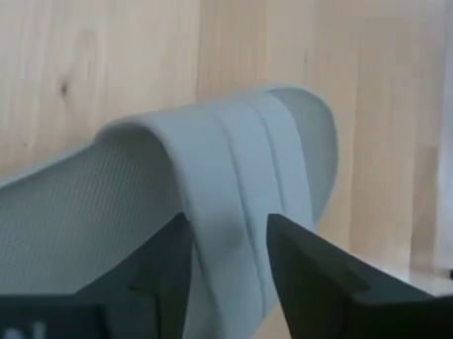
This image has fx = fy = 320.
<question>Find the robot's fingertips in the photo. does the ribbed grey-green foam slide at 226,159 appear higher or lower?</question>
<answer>Higher</answer>
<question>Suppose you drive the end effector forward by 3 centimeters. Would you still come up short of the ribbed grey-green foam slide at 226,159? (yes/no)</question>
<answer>No</answer>
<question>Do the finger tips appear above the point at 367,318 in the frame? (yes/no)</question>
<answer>Yes</answer>
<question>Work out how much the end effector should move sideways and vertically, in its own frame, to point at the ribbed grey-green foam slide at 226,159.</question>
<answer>0.2 centimeters to the left and 2.1 centimeters up</answer>
